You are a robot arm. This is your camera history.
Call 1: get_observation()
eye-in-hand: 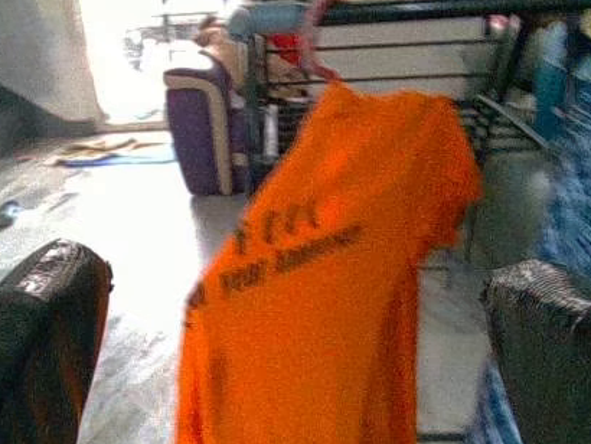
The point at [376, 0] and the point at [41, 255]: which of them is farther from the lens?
The point at [376, 0]

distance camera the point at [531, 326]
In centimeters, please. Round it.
9 cm

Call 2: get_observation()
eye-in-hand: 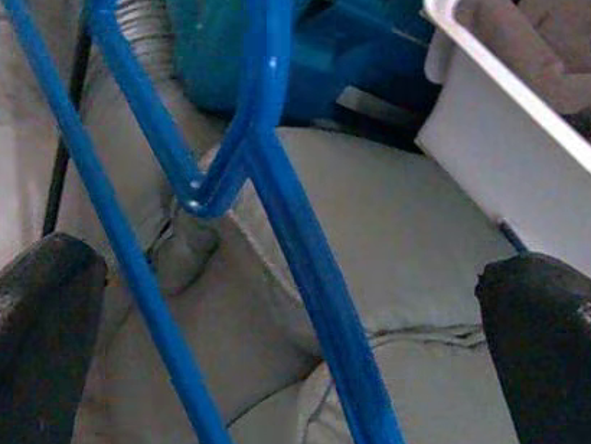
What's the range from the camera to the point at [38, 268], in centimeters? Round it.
8 cm

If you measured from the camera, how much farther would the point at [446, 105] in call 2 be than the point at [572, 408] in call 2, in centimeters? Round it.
45 cm

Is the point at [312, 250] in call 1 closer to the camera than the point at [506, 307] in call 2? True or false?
False

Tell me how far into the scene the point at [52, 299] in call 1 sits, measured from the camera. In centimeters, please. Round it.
8 cm

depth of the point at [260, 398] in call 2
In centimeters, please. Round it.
42 cm

